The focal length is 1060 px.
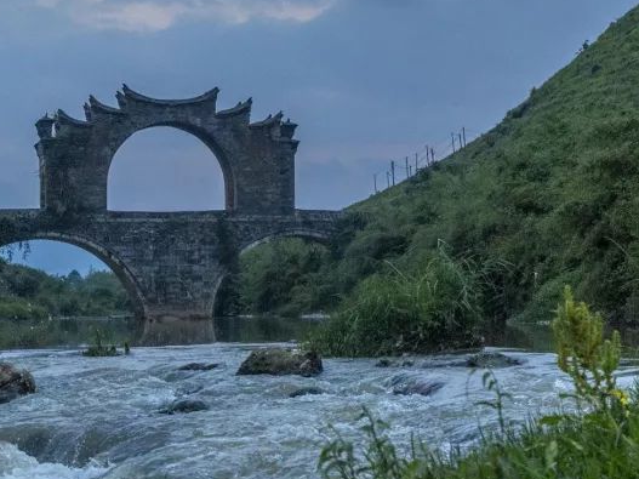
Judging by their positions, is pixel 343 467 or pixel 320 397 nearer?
pixel 343 467

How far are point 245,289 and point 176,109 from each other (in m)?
9.12

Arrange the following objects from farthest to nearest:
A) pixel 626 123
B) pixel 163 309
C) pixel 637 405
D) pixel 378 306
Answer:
pixel 163 309 → pixel 626 123 → pixel 378 306 → pixel 637 405

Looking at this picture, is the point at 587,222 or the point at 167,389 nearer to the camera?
the point at 167,389

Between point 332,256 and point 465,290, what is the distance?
31.3 metres

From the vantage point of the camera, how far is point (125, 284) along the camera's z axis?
4621cm

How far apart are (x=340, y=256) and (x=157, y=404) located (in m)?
37.0

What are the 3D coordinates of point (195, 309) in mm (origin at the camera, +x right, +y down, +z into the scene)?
(-5404, 3063, 45969)

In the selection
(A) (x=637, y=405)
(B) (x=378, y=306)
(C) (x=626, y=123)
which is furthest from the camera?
(C) (x=626, y=123)

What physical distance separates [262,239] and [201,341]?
21.9 metres

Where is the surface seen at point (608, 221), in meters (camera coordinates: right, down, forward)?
(5.34, -0.35, 20.02)

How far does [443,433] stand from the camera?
6563mm

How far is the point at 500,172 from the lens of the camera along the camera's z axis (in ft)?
101

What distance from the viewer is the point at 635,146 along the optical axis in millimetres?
19396

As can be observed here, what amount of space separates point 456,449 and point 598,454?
90 centimetres

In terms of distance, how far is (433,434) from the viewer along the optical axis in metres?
6.57

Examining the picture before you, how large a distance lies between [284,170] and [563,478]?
45.1 m

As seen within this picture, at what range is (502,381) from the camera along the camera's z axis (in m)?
9.56

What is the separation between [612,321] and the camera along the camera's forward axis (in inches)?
792

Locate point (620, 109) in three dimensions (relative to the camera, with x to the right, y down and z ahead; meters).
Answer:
(7.08, -3.08, 25.39)

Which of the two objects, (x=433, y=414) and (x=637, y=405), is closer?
(x=637, y=405)

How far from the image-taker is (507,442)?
4.08 metres

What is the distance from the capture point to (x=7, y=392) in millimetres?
9628
